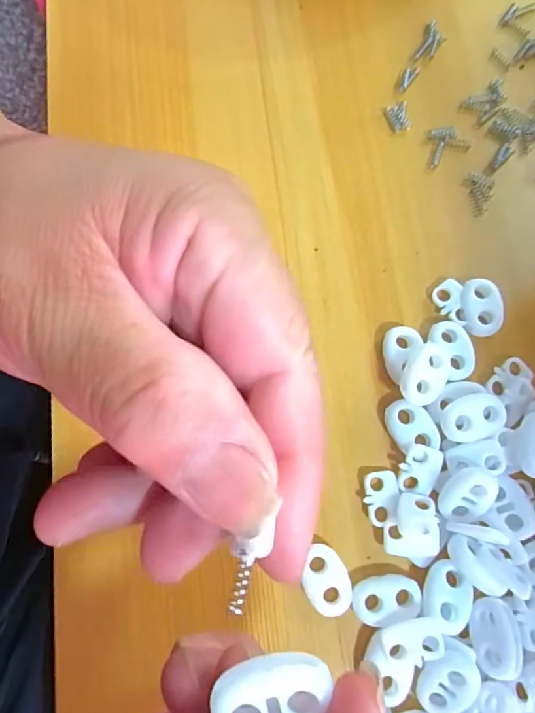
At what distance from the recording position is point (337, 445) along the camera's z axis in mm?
183

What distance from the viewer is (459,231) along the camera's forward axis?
20.3 centimetres

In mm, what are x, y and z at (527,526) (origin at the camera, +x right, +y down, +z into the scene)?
(85, 56, 167)

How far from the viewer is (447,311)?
193 millimetres

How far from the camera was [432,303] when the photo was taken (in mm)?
196

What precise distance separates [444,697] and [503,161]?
19.8 centimetres

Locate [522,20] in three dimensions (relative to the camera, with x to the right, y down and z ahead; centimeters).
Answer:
(11.5, -15.1, 23.0)

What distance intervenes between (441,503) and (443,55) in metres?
0.191

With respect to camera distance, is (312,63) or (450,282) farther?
(312,63)

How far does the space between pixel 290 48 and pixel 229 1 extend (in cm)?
3.9

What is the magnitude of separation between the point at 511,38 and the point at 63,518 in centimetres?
26.2

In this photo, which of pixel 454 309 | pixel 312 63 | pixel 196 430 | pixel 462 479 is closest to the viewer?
pixel 196 430

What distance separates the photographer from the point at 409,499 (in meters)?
0.175

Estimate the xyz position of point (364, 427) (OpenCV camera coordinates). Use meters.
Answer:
(0.035, 0.026, 0.185)

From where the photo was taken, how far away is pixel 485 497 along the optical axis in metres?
0.166

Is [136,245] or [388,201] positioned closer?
[136,245]

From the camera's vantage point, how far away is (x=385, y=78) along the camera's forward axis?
220 mm

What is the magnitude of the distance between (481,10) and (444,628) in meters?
0.255

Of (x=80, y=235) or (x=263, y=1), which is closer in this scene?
(x=80, y=235)

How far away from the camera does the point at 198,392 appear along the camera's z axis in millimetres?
90

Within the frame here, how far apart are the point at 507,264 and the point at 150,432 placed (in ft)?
0.556

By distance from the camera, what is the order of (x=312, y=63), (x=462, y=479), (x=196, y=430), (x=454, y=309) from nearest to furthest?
(x=196, y=430), (x=462, y=479), (x=454, y=309), (x=312, y=63)

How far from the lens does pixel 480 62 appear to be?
0.740 ft
